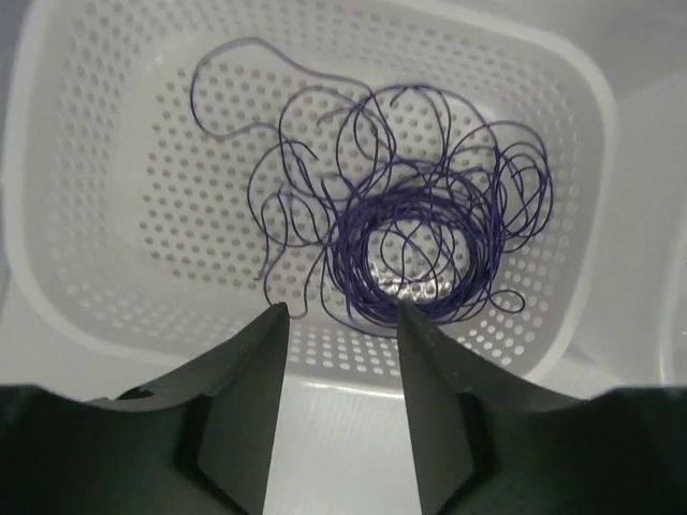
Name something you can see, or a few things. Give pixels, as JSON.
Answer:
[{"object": "purple cables", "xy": [349, 252]}]

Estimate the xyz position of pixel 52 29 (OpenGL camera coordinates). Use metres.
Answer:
(-0.164, 0.131, -0.232)

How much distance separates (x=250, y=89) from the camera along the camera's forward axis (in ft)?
1.033

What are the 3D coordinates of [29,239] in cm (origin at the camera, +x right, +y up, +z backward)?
(-18.6, 1.4, -24.5)

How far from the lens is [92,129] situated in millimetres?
283

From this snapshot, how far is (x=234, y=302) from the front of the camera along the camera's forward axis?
338 millimetres

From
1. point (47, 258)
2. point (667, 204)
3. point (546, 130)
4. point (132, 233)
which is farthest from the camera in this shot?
point (667, 204)

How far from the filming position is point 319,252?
335 millimetres

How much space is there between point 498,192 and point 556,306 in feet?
0.329

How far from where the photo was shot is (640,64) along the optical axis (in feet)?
1.081

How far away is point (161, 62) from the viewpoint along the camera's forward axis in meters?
0.305

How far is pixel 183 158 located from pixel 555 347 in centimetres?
29.7

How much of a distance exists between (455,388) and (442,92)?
292mm

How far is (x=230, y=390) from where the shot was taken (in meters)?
0.080

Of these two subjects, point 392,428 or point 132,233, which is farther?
point 392,428

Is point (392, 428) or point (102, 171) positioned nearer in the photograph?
point (102, 171)

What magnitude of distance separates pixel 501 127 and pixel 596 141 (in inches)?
2.84

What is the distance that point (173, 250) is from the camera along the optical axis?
0.329 meters
